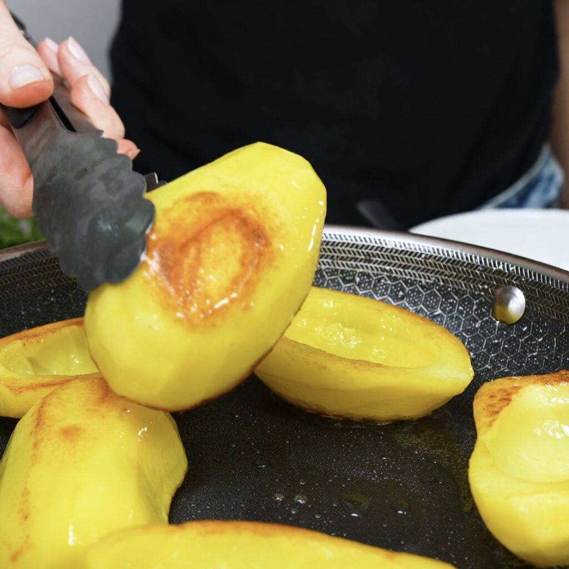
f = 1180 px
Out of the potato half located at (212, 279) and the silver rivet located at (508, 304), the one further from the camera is the silver rivet.
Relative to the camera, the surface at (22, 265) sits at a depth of 0.499 meters.
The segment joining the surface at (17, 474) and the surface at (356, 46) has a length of 0.353 meters.
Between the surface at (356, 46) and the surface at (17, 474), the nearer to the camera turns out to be the surface at (17, 474).
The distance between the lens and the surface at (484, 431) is 0.397 meters.
